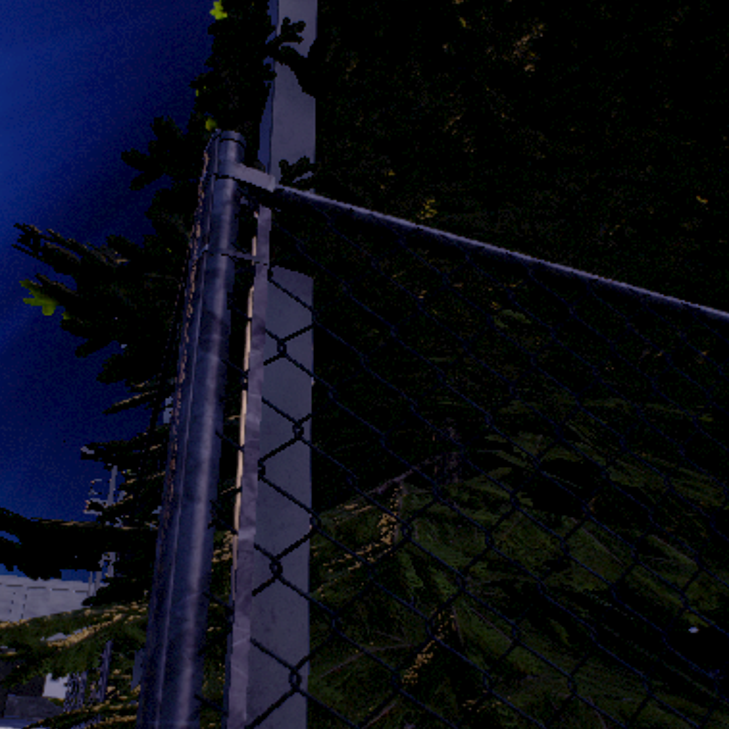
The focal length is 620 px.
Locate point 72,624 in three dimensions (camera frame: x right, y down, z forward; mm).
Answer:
(-1473, 1309, 2779)

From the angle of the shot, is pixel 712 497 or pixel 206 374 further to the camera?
pixel 712 497

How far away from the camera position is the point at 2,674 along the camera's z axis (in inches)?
1685

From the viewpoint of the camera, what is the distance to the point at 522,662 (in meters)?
2.65

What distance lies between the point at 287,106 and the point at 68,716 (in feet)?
9.50

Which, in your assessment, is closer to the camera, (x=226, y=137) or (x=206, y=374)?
(x=206, y=374)

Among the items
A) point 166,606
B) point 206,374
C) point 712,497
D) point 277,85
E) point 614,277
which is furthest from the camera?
point 614,277

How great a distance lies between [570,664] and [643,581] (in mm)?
646

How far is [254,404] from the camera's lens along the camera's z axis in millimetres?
902

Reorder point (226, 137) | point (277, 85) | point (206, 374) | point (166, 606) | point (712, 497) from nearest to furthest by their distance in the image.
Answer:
1. point (166, 606)
2. point (206, 374)
3. point (226, 137)
4. point (277, 85)
5. point (712, 497)

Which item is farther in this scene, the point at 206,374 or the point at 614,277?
the point at 614,277

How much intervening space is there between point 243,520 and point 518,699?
1949mm

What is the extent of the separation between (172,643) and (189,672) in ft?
0.13

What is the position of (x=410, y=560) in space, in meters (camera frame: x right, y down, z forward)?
(0.17, 0.82, 2.54)

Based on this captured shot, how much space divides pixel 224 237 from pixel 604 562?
93.2 inches

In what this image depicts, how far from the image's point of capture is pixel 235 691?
2.31 ft

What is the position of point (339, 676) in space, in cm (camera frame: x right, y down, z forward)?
(-12, 140, 263)

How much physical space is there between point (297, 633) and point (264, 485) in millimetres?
402

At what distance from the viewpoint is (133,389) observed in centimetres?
298

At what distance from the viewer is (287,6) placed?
273 centimetres

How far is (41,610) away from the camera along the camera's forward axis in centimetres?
4651

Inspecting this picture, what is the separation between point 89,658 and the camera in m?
2.44

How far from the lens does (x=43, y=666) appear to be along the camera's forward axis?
235 centimetres
